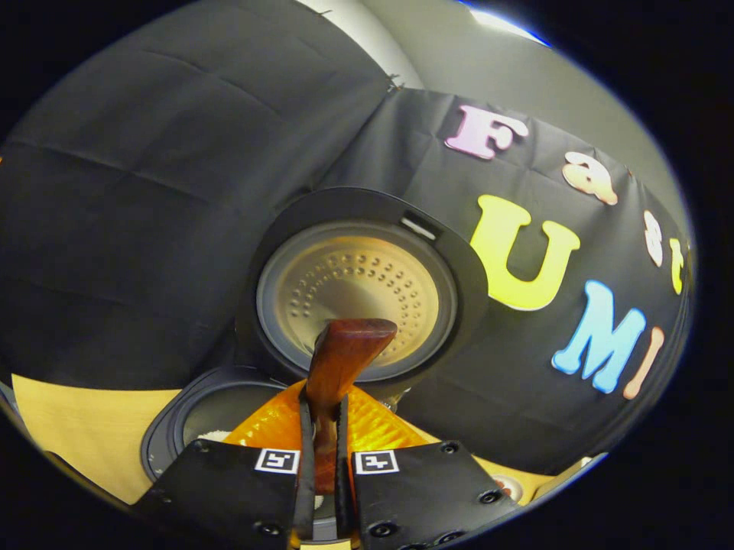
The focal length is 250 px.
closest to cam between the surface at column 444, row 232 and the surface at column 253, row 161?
The surface at column 444, row 232
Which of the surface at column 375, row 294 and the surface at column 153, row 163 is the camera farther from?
The surface at column 153, row 163
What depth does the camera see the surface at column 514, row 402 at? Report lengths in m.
Approx. 0.535 metres
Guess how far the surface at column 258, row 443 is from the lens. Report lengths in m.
Approx. 0.066 metres
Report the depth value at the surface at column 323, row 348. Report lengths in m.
Approx. 0.094 metres
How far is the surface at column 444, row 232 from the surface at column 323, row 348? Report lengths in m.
Approx. 0.160 metres
